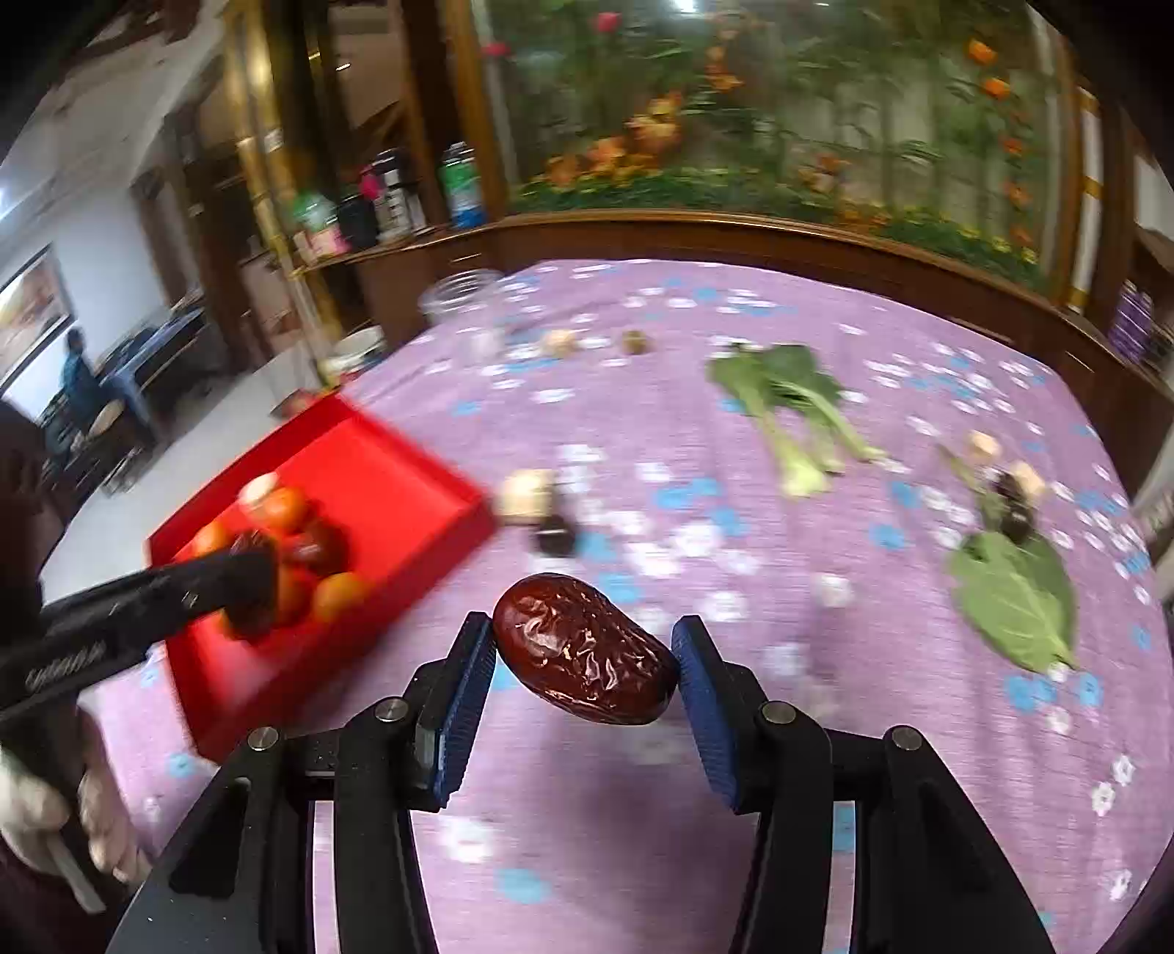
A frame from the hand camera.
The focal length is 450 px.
[request] Could you tell me whether the brown date near (564, 641) would fit into a gap 0.04 m wide? Write 1 for yes and 0 for no.
[reply] 1
[request] Seen from the camera, which is farther off, the brown date near (564, 641) or the tray near (413, 518)?
[reply] the tray
